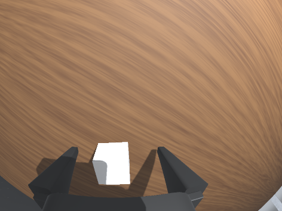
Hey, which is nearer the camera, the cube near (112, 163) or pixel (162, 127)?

cube near (112, 163)

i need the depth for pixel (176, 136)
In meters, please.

0.139

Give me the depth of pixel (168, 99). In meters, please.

0.125

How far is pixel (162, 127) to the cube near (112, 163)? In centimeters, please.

6.1

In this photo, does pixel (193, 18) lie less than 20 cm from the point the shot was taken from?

Yes

